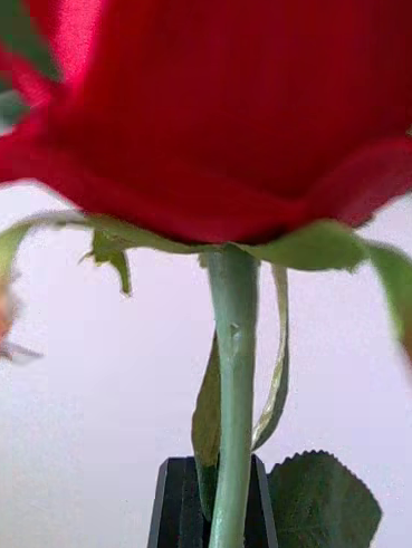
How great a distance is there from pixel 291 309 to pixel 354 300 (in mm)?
34

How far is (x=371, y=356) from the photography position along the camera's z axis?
0.23 metres

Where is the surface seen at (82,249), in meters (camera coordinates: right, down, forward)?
(-0.061, -0.012, 0.214)

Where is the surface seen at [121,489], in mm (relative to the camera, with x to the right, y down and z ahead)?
(-39, 99, 206)

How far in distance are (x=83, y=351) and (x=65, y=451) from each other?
4.6 cm

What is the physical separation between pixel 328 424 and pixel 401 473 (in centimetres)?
4.4

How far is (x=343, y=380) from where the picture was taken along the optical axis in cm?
22.4

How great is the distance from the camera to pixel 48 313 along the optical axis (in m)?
0.21

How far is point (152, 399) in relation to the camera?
21.1 centimetres

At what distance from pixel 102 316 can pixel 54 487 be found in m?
0.08

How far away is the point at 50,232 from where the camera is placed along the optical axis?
8.42 inches

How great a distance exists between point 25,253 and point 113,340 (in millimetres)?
60

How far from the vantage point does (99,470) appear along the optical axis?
20.5 centimetres

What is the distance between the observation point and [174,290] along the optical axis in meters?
0.22

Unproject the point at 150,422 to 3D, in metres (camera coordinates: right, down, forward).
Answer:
(-0.026, 0.070, 0.210)

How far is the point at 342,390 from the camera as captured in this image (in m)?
0.22

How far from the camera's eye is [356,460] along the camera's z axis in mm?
220
